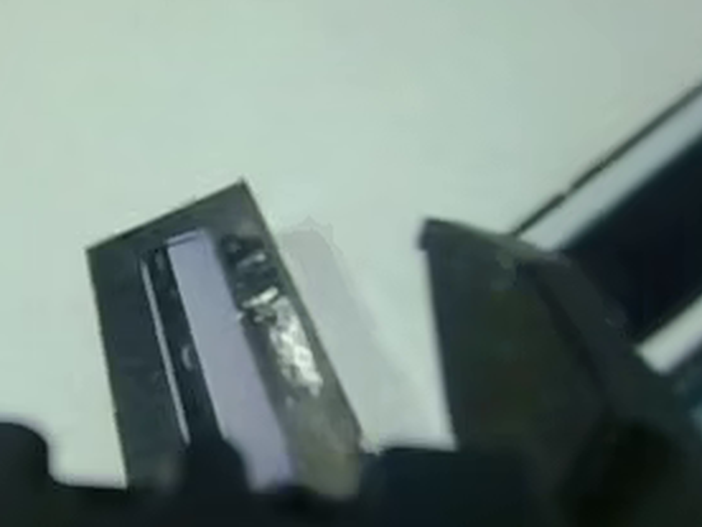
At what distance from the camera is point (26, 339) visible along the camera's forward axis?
23.1cm

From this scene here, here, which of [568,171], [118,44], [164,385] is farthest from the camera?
[118,44]

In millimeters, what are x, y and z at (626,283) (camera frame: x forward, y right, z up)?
(185, 59, -5)

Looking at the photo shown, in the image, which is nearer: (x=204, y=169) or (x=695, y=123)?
(x=695, y=123)

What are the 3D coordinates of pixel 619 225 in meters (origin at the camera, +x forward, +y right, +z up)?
(0.194, 0.060, 0.008)

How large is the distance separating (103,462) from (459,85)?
0.166 metres

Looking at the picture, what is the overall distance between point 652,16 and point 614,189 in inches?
3.56

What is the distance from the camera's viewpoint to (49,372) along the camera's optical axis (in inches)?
8.69

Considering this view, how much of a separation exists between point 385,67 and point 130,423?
16.4cm

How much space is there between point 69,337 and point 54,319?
0.012 meters

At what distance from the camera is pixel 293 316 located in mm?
182

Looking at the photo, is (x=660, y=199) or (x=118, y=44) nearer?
(x=660, y=199)

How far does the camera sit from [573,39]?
0.265 meters

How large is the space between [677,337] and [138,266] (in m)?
0.126

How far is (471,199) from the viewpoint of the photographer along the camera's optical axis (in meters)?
0.234

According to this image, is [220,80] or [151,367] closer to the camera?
[151,367]

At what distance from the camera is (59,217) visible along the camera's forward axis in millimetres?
268

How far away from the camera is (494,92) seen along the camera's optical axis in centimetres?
25.9

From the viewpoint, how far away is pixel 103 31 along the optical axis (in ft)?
1.122

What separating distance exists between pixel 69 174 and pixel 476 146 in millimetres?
150

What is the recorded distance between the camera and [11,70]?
343mm

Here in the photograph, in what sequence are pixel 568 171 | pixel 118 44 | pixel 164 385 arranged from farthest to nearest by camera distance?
1. pixel 118 44
2. pixel 568 171
3. pixel 164 385

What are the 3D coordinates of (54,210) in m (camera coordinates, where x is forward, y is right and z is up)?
(0.271, -0.111, 0.021)
